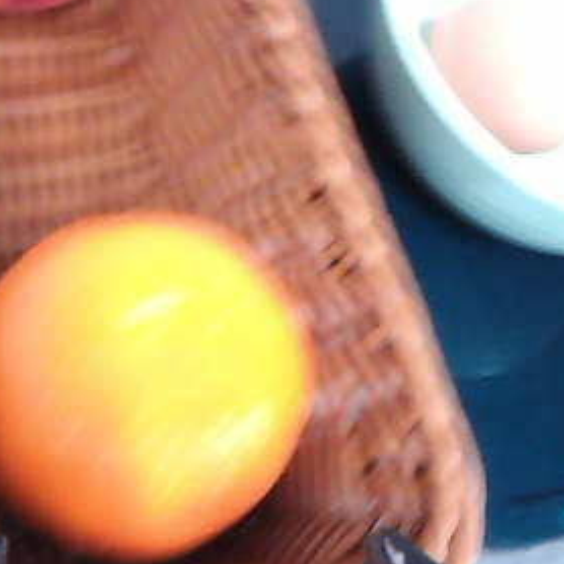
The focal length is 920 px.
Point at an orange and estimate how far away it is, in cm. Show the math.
Pixel: (138, 356)
Endpoints: (13, 506), (257, 262)
Size in the image = sqrt((257 - 13)^2 + (506 - 262)^2) = 345 px
Real size ≈ 7.5 cm
Depth = focal length * real size / size in the image = 920 * 7.5 / 345 = 20.0 cm
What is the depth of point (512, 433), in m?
0.28
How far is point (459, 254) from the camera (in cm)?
30.4
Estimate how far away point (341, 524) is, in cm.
21.5
